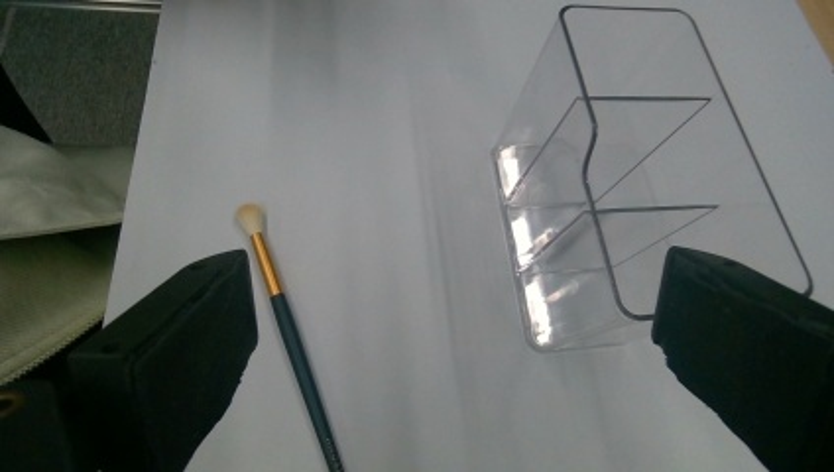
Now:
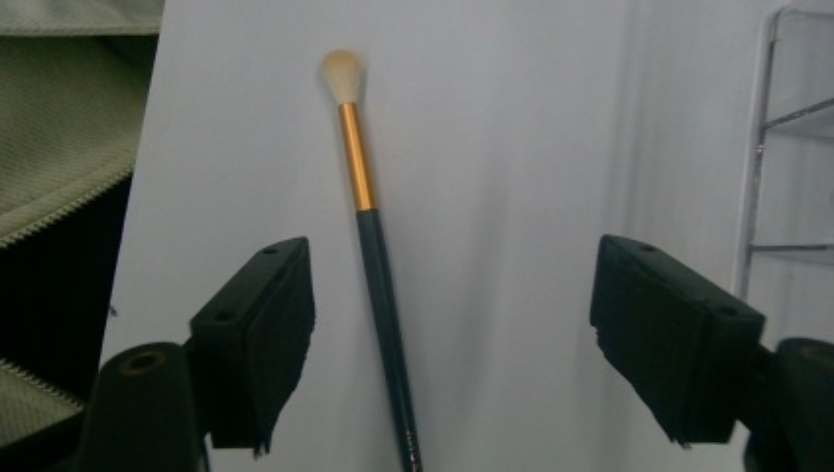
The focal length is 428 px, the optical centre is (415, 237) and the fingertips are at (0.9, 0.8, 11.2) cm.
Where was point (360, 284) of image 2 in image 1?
[279, 346]
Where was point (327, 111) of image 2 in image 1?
[243, 240]
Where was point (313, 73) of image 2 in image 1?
[231, 221]
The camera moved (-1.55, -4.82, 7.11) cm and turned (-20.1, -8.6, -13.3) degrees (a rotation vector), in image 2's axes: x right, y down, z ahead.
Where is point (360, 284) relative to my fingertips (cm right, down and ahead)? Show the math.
Match in image 1: (279, 346)
Lens distortion: small
With the camera's turn undone = (279, 346) rotated by (20.1, 8.6, 13.3) degrees = (345, 168)
Shift in y = 168 − 284 = -116 px
Pixels from centre = 168 − 237 = -69 px
Depth = (focal length × move down − pixels from centre × move ahead) / shift = (428 × (-4.82) − (-69) × 7.11) / (-116) = (-2062.96 − (-490.59)) / (-116) = -1572.37 / (-116) = 13.6 cm
Right of the camera = (x − centre x) × depth / focal length = (360 − 415) × 13.6 / 428 = -1.7 cm
Down from the camera = (y − centre y) × depth / focal length = (284 − 237) × 13.6 / 428 = 1.5 cm
Offset = (right, down, depth) − fingertips = (-1.7, 1.5, 13.6) − (0.9, 0.8, 11.2) = (-2.6, 0.7, 2.4) cm
Is that point where the fingertips would close? no
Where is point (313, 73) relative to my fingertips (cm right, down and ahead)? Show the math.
Match in image 1: (231, 221)
Lens distortion: small
With the camera's turn undone = (231, 221) rotated by (20.1, 8.6, 13.3) degrees = (316, 30)
Shift in y = 30 − 73 = -43 px
Pixels from centre = 30 − 237 = -207 px
Depth = (focal length × move down − pixels from centre × move ahead) / shift = (428 × (-4.82) − (-207) × 7.11) / (-43) = (-2062.96 − (-1471.77)) / (-43) = -591.19 / (-43) = 13.7 cm
Right of the camera = (x − centre x) × depth / focal length = (313 − 415) × 13.7 / 428 = -3.3 cm
Down from the camera = (y − centre y) × depth / focal length = (73 − 237) × 13.7 / 428 = -5.2 cm
Offset = (right, down, depth) − fingertips = (-3.3, -5.2, 13.7) − (0.9, 0.8, 11.2) = (-4.2, -6.0, 2.5) cm
Is that point where the fingertips would close? no
